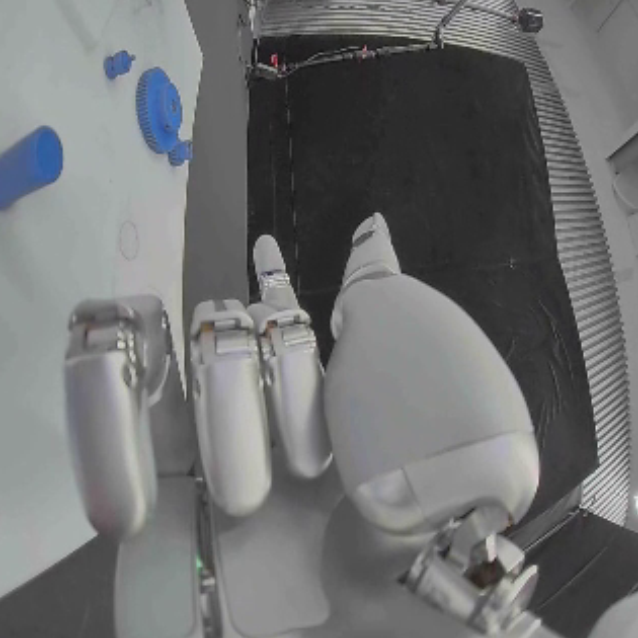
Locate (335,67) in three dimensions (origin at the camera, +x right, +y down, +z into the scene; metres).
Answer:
(0.043, -0.712, 0.799)

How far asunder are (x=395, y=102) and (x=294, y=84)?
0.365 m

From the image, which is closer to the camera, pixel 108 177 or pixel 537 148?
pixel 108 177

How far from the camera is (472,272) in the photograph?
81.0 centimetres

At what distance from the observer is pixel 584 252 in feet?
2.612

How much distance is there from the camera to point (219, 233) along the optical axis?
0.412 m

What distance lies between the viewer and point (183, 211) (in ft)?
0.854

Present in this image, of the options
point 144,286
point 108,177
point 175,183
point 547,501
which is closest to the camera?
point 108,177

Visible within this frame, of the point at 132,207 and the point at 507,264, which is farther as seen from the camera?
the point at 507,264

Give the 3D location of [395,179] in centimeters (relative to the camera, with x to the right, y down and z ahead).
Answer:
(24.8, -36.2, 81.1)

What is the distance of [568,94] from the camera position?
787 mm

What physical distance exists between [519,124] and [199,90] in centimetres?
116.2

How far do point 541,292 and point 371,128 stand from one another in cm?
80.0

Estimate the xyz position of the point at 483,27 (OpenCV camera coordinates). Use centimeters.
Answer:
(72.7, -103.9, 78.1)

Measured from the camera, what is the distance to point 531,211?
2.625ft

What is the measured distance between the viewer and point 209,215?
14.38 inches

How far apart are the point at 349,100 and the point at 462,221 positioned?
1.701 feet

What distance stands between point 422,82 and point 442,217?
0.434 metres

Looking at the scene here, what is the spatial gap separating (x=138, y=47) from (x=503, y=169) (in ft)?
3.593

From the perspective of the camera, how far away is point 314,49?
0.732 meters

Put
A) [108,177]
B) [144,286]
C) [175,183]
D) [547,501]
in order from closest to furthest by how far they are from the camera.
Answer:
[108,177] → [144,286] → [175,183] → [547,501]

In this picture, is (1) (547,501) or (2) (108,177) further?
(1) (547,501)

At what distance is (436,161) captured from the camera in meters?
0.805
